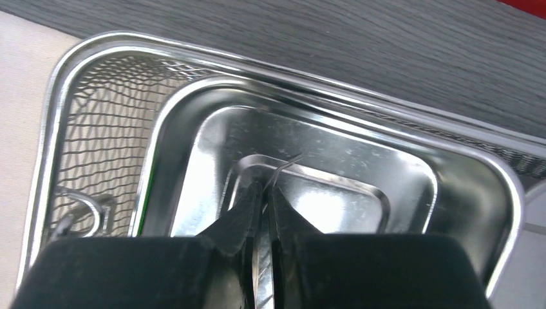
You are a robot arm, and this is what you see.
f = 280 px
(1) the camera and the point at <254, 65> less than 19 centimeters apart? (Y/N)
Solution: Y
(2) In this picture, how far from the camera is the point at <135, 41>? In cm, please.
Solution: Its depth is about 8.5 centimeters.
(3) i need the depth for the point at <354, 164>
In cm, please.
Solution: Somewhere near 14.7 centimeters.
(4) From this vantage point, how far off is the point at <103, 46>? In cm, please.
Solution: Depth: 8.4 centimeters.
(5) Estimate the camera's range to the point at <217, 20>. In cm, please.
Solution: The camera is 15.0 centimeters from the point at <217, 20>.
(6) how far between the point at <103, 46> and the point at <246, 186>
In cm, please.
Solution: About 9.1 centimeters apart.
